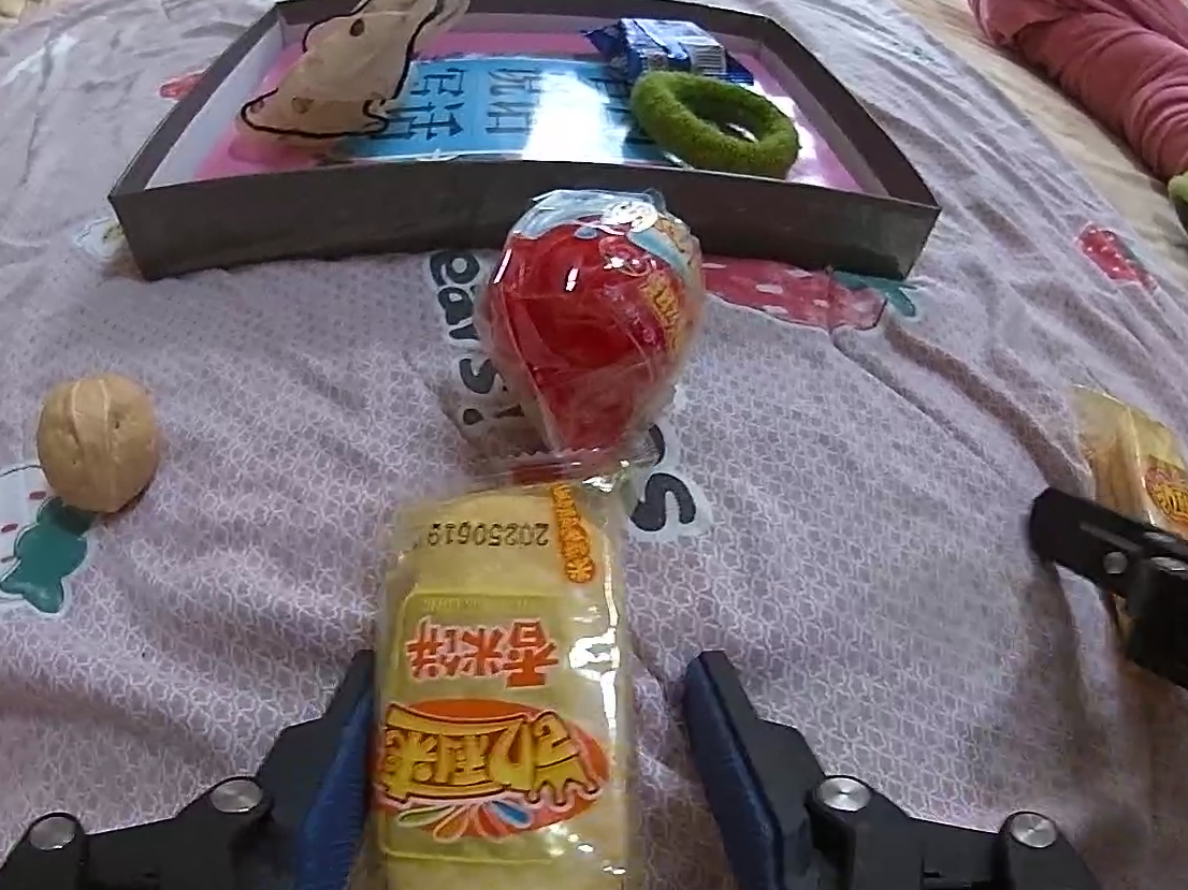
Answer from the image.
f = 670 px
Operator: Toward the blue packet near [666, 44]: must the walnut near [95, 441] shift left or right in the frame?
Robot: right
Operator: To put the red wrapped toy egg near [591, 318] at the blue packet near [666, 44], which way in the frame must it move? Answer with up or down.
Robot: up
Operator: Seen from the camera, does the blue packet near [666, 44] appear farther or closer than the yellow rice-cracker packet near [503, 726]?
Robot: farther
